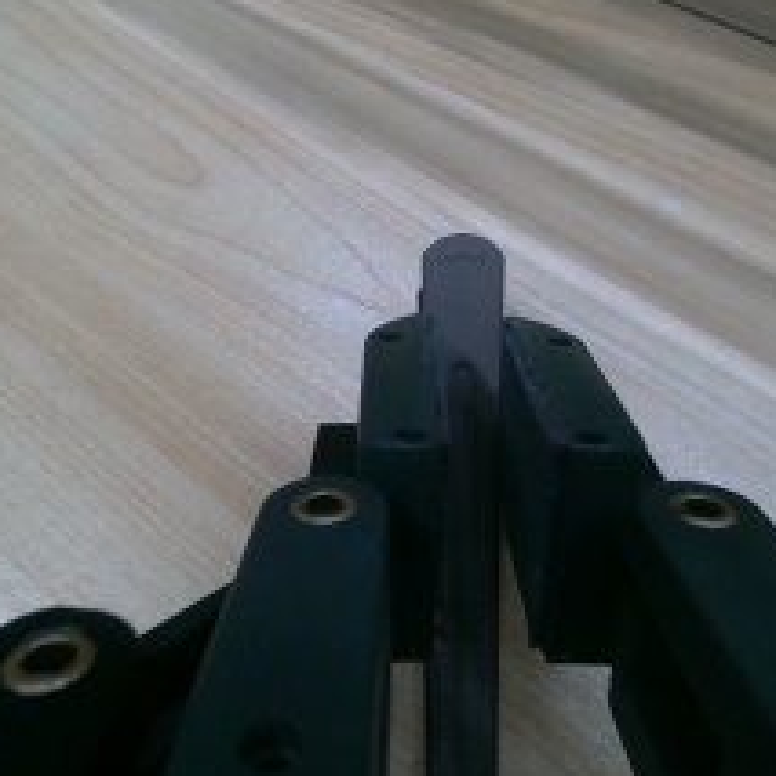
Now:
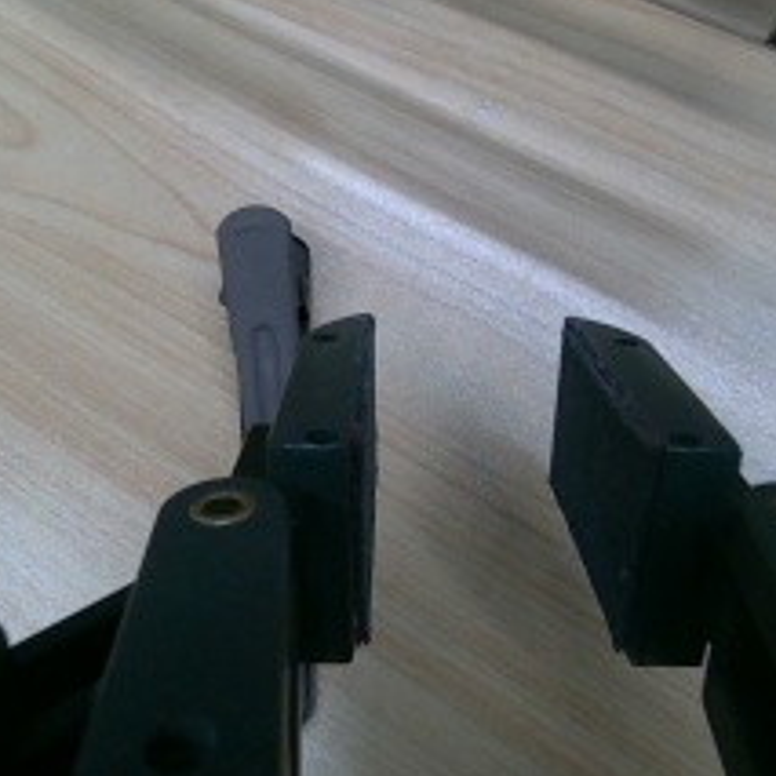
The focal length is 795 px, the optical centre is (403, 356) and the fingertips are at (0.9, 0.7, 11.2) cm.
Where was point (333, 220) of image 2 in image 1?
[514, 286]
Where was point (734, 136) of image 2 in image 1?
out of view
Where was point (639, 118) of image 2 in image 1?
out of view
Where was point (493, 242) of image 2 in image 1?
[684, 325]
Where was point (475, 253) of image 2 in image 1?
[665, 334]
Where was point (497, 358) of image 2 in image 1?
[683, 435]
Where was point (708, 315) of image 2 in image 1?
out of view
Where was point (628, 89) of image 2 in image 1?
out of view
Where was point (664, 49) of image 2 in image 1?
out of view
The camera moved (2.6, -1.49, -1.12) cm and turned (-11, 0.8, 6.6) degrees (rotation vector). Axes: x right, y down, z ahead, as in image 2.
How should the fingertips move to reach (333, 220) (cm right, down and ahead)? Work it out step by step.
Same point in image 1: (514, 286)
Lens distortion: small
Corrected for the turn = (514, 286) rotated by (11, -0.8, -6.6) degrees = (489, 116)
Parallax in x = 489 − 333 = 156 px
Pixels from centre = 489 − 403 = 86 px
Depth = (focal length × move right − pixels from centre × move ahead) / parallax = (795 × 2.6 − 86 × (-1.12)) / 156 = (2067 − (-96.32)) / 156 = 2163.32 / 156 = 13.9 cm
Right of the camera = (x − centre x) × depth / focal length = (333 − 403) × 13.9 / 795 = -1.2 cm
Down from the camera = (y − centre y) × depth / focal length = (220 − 356) × 13.9 / 795 = -2.4 cm
Offset = (right, down, depth) − fingertips = (-1.2, -2.4, 13.9) − (0.9, 0.7, 11.2) = (-2.1, -3.1, 2.7) cm
Between the fingers? no
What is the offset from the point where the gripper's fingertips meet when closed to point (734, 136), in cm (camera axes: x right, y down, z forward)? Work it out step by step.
Same point in image 1: out of view, so can't triangulate
Depth by eye ≈ 13.9 cm
Right of the camera = (x − centre x) × depth / focal length = (734 − 403) × 13.9 / 795 = 5.8 cm
Down from the camera = (y − centre y) × depth / focal length = (136 − 356) × 13.9 / 795 = -3.8 cm
Offset = (right, down, depth) − fingertips = (5.8, -3.8, 13.9) − (0.9, 0.7, 11.2) = (4.9, -4.5, 2.7) cm
Between the fingers? no
